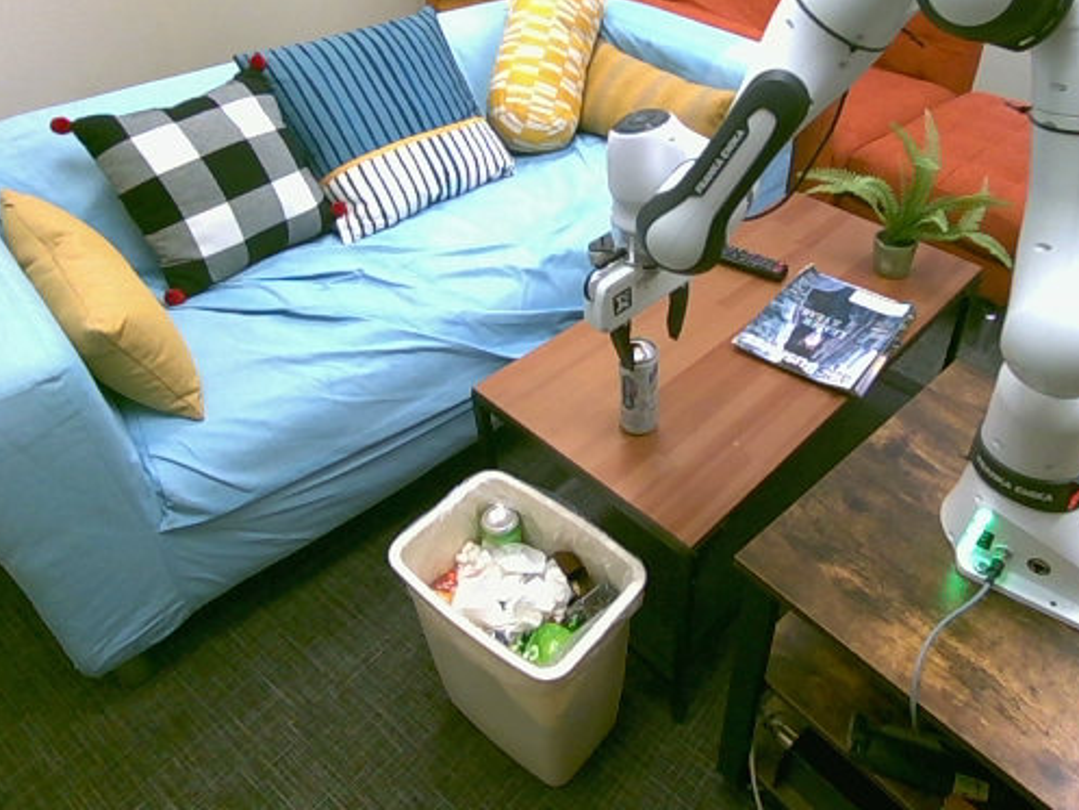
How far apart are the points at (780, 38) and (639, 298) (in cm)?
39.7
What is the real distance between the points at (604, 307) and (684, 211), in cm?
21.1
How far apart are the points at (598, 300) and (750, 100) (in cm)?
33.8
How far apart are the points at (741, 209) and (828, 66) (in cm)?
20.4
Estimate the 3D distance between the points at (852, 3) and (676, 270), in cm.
31.9
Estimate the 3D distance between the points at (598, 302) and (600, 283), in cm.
2.4
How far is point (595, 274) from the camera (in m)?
1.03
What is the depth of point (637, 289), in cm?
107.7
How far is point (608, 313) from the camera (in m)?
1.05
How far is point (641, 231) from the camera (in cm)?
91.9
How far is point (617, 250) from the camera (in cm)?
105.9
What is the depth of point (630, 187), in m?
0.99
